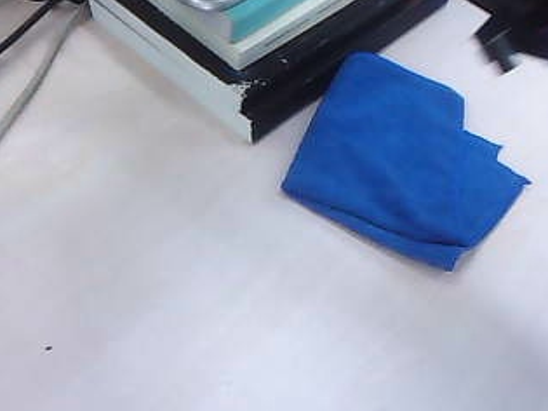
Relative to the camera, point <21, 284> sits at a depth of 58.5 centimeters.
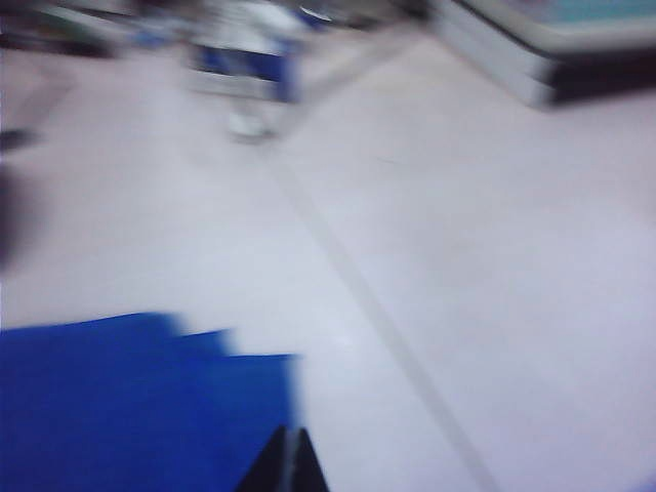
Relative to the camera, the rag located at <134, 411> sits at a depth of 22.5 centimeters.
